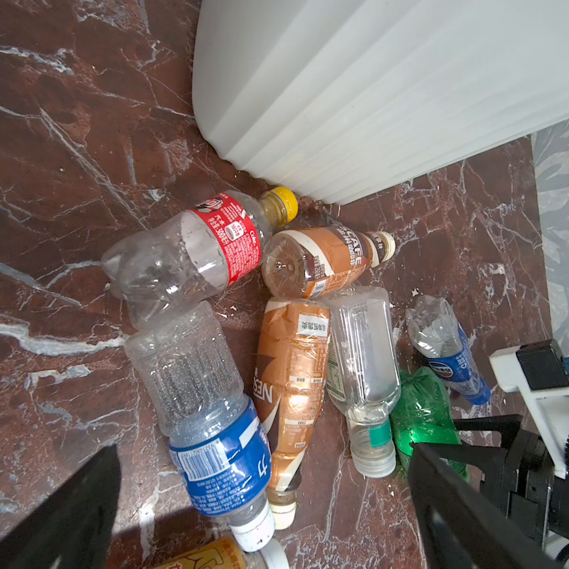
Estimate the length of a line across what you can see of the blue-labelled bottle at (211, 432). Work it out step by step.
True size ≈ 5.9 cm
Edge pixels: (170, 451), (256, 414)
Size in pixels = √((256 - 170)² + (451 - 414)²) = 94 px
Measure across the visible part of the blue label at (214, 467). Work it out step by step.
True size ≈ 5.7 cm
Edge pixels: (184, 481), (267, 443)
Size in pixels = √((267 - 184)² + (481 - 443)²) = 91 px
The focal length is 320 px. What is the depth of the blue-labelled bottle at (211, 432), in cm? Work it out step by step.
Depth = focal length × true size / size in pixels = 320 × 5.9 / 94 = 20.1 cm
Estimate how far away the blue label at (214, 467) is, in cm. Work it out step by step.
Depth = focal length × true size / size in pixels = 320 × 5.7 / 91 = 20.0 cm
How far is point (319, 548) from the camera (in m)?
0.292
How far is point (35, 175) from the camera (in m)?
0.221
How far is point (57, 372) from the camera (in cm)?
21.2
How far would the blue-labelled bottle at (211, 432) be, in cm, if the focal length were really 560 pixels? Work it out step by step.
Depth = focal length × true size / size in pixels = 560 × 5.9 / 94 = 35.1 cm
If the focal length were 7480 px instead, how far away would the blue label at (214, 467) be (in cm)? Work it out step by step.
Depth = focal length × true size / size in pixels = 7480 × 5.7 / 91 = 468.5 cm
